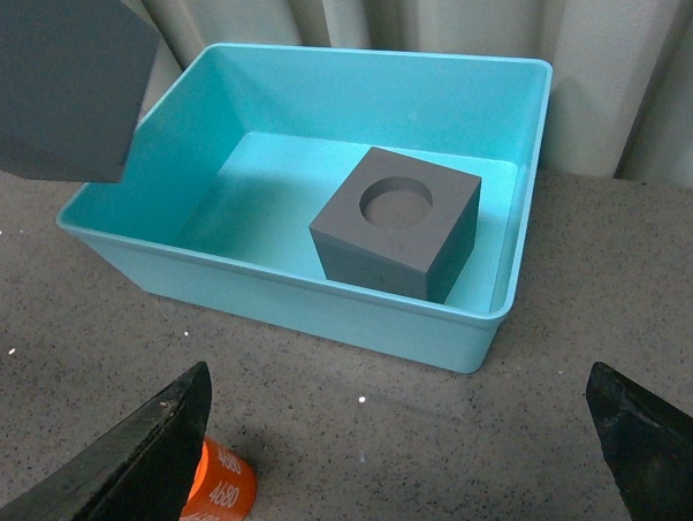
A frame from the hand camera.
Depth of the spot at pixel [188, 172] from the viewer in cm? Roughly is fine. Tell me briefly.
Somewhere near 45 cm.

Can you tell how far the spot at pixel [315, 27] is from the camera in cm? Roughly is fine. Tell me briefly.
Approximately 43 cm.

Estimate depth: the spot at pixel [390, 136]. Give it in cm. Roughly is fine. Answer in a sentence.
Its depth is about 46 cm.

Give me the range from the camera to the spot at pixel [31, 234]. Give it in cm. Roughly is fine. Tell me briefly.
About 50 cm.

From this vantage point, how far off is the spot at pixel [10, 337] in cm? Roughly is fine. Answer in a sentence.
Its depth is about 41 cm.

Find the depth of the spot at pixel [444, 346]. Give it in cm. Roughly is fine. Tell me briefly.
About 29 cm from the camera.

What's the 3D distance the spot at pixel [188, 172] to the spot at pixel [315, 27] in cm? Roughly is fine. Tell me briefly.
About 18 cm, straight-line.

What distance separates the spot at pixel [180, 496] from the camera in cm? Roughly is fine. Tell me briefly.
Estimated at 8 cm.

